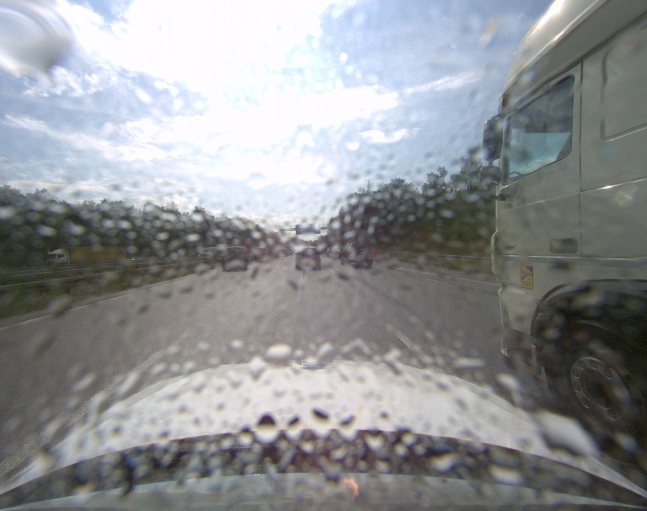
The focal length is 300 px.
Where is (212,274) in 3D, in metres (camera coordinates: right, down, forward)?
(-6.68, 1.09, 18.00)

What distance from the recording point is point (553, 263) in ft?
9.11

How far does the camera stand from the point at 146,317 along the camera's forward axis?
22.2 ft

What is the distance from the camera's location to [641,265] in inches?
81.1

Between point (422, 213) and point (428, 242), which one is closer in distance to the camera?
point (428, 242)

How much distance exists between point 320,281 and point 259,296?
15.5 feet

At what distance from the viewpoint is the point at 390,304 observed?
319 inches

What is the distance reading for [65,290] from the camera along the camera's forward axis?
922cm

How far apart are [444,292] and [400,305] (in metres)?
2.78

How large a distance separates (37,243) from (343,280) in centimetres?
4611

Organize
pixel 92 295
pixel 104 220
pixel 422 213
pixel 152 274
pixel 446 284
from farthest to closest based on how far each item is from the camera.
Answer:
pixel 104 220
pixel 422 213
pixel 152 274
pixel 446 284
pixel 92 295

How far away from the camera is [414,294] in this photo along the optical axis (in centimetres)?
961

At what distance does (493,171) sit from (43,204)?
2140 inches

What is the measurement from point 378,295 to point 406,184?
4769 centimetres

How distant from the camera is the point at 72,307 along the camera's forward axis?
828cm

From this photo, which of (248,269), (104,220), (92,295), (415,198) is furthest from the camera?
(104,220)

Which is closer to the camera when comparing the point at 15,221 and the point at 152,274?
the point at 152,274

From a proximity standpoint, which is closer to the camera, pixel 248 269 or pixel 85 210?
pixel 248 269

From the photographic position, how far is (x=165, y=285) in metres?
12.6

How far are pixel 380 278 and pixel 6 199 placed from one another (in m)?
80.3

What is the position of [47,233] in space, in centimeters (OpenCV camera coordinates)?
(-3782, -292, 3938)

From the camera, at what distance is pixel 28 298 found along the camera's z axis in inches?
328

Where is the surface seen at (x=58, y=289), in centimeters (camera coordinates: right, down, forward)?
(-781, 98, 856)
